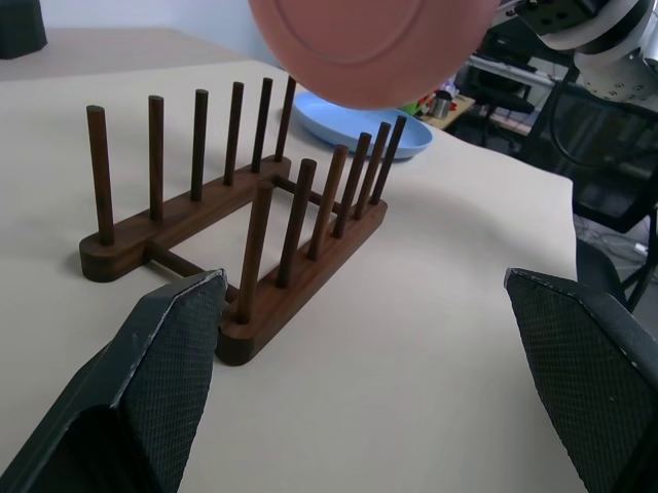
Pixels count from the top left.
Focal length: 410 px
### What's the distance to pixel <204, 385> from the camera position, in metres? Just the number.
0.085

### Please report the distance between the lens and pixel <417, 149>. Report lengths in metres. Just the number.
0.510

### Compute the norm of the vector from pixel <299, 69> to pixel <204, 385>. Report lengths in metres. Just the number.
0.270

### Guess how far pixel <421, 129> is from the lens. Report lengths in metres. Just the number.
0.573

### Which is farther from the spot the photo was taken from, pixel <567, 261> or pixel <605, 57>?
pixel <567, 261>

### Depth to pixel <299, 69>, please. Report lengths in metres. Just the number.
0.301

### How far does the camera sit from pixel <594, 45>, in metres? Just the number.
0.290

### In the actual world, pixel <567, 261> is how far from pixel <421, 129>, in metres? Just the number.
0.270

